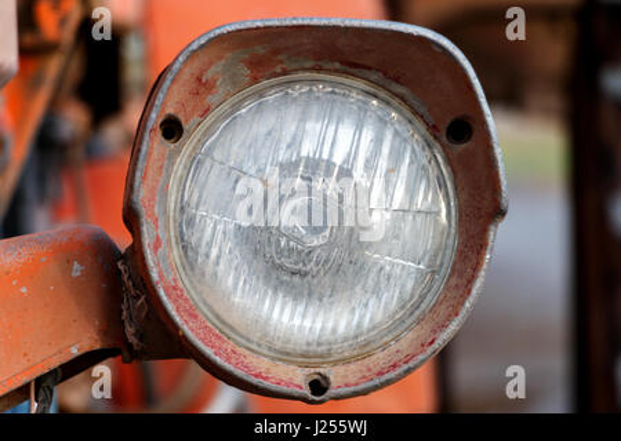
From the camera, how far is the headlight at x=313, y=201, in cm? 51.5cm from the camera.
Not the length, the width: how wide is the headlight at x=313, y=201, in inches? Somewhere near 6.6in.
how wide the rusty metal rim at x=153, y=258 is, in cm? 15.9cm or so.
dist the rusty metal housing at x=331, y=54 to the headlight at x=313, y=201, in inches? 2.6in or so.
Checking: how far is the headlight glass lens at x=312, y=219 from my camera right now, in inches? Maybe 20.3in.
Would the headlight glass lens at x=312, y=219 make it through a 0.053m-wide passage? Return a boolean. False
